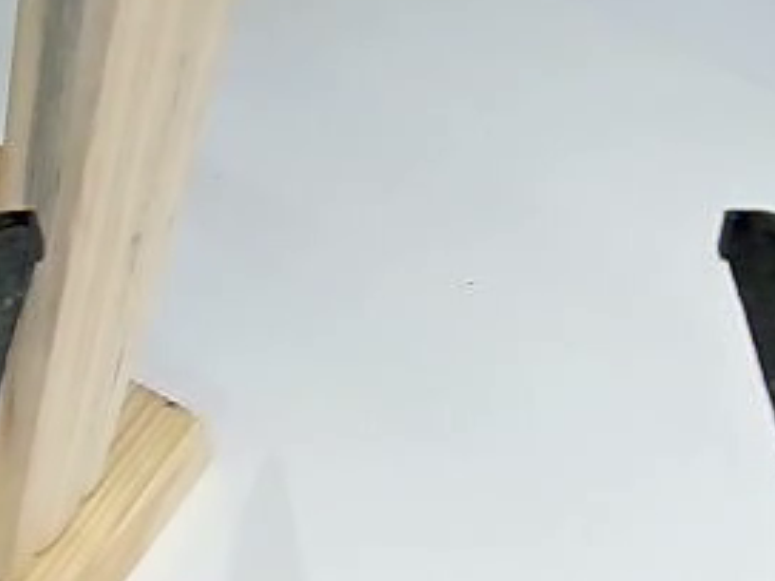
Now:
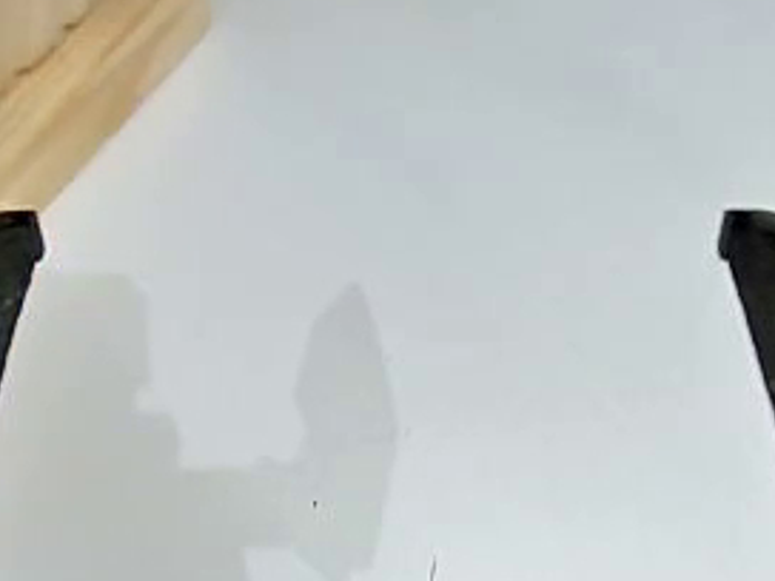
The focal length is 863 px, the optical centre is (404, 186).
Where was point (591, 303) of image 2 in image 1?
out of view
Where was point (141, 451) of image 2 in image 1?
out of view
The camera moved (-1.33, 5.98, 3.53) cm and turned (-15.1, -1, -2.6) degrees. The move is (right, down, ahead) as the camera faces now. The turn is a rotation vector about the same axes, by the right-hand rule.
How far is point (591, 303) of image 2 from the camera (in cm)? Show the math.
Same point in image 1: out of view, so can't triangulate
Depth by eye ≈ 21.5 cm
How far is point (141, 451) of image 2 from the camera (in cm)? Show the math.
Same point in image 1: out of view, so can't triangulate
Depth by eye ≈ 18.3 cm
